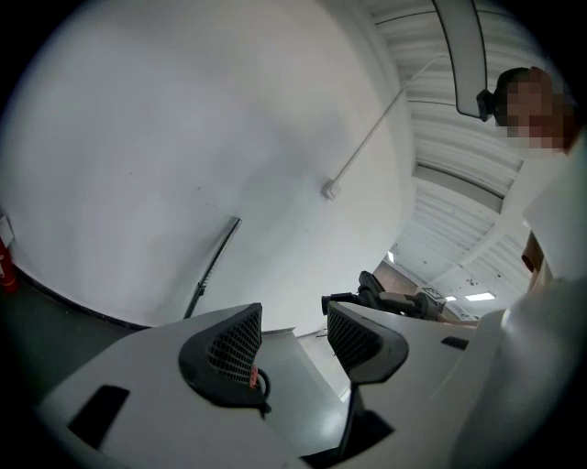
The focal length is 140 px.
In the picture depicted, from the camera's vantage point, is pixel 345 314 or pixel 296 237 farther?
pixel 296 237

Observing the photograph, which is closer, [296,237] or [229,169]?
[229,169]

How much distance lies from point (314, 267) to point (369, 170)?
82.0cm

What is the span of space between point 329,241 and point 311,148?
0.634 meters

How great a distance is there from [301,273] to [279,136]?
858mm

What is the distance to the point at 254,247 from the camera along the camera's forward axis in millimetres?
683

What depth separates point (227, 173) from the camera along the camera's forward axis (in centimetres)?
46.1

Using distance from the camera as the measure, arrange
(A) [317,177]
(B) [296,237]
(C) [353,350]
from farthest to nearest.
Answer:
(B) [296,237]
(A) [317,177]
(C) [353,350]

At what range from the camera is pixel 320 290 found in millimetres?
1317

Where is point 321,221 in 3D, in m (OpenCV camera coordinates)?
(0.175, -0.086, 0.842)

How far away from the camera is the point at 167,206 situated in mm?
393

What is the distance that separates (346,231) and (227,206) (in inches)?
33.91

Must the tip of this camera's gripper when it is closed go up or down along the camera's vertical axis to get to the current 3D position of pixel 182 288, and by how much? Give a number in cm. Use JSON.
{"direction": "down", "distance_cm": 21.0}

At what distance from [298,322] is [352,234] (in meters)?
1.181

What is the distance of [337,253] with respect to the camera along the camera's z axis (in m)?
1.136

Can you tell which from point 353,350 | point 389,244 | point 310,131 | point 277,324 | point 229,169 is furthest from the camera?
point 389,244

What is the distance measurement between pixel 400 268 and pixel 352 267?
178.03 inches

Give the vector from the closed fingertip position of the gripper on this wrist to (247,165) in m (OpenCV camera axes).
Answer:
(-0.183, -0.321, 0.374)

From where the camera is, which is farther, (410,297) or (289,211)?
(289,211)

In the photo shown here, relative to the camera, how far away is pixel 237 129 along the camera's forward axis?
1.315 feet

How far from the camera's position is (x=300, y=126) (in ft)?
1.650

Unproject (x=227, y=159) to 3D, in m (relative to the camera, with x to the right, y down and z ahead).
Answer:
(-0.235, -0.273, 0.438)

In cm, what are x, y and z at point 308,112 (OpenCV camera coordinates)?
(6.7, -53.4, 48.2)

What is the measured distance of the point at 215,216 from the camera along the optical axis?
51.1 centimetres

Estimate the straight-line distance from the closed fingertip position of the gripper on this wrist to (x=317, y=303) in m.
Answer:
1.549

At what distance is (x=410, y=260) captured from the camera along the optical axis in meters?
3.499

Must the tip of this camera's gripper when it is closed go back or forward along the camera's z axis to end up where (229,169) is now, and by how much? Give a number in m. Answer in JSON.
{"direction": "forward", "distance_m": 0.350}
